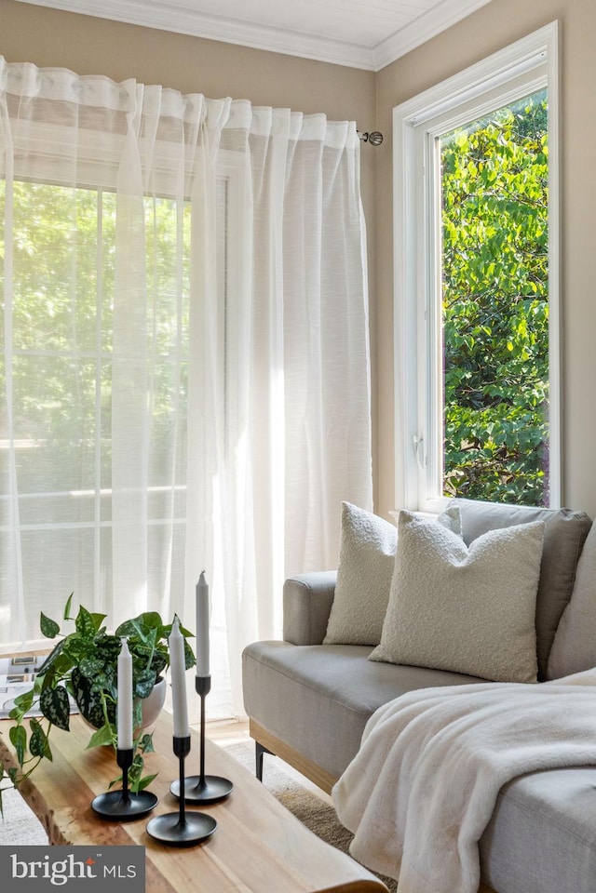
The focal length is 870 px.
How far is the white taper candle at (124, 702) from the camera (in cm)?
133.1
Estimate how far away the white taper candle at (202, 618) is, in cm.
143.2
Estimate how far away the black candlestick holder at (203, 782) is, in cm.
154.2
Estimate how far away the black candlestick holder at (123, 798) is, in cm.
147.6
